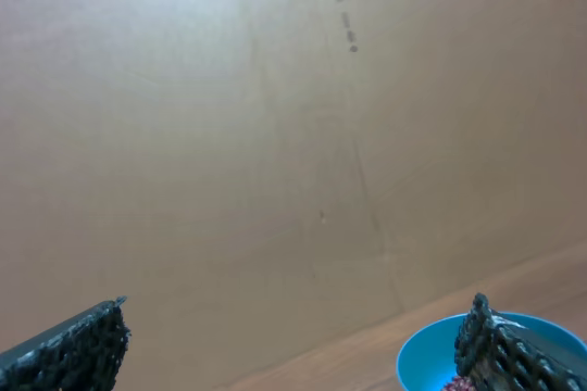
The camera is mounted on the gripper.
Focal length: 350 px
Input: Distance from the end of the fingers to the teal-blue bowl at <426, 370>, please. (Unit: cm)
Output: 36.6cm
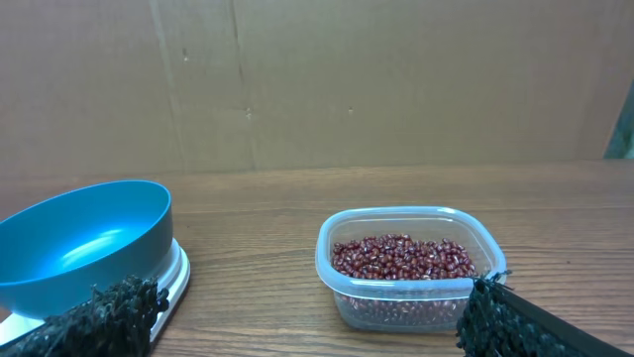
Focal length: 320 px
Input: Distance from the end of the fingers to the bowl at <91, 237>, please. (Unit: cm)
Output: 37.9cm
